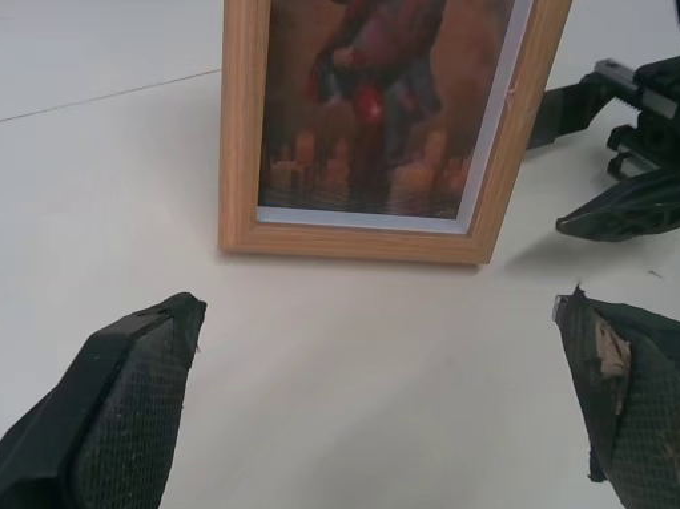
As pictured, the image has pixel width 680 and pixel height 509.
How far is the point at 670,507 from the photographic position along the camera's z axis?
0.07 metres

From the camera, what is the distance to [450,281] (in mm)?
225

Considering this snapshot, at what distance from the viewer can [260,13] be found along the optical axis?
17.4 centimetres

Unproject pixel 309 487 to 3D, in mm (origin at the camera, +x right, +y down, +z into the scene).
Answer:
(-9, 69, 153)

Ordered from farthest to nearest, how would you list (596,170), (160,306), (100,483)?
(596,170) → (160,306) → (100,483)

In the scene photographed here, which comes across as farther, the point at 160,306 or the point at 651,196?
the point at 651,196

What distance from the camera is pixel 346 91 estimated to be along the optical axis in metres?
0.20

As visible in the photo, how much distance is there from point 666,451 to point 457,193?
161mm

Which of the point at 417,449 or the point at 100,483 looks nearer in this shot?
the point at 100,483

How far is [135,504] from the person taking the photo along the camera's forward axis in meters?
0.07

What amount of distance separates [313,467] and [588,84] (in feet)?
0.80

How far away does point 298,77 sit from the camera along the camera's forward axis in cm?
19.0

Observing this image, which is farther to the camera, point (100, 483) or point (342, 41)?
point (342, 41)

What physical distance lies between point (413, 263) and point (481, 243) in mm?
30

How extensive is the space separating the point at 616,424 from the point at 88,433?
0.241 ft

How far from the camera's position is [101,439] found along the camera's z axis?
2.44 inches

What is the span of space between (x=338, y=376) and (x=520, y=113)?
0.12 meters

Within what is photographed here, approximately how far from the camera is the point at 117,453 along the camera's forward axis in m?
0.07

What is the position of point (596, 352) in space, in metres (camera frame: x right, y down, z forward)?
(0.041, 0.016, 0.084)

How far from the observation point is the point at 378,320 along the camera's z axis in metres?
0.20

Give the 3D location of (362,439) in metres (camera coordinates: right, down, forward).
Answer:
(0.007, 0.060, 0.169)

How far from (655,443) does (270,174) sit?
0.532 ft

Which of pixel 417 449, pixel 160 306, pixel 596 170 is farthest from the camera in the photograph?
pixel 596 170
